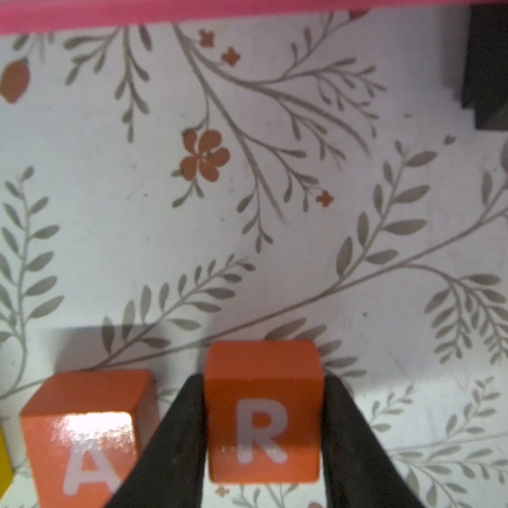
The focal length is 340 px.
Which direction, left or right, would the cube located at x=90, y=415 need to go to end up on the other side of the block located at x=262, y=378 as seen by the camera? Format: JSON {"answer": "right"}
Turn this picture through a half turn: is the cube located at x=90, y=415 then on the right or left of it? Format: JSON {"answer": "right"}
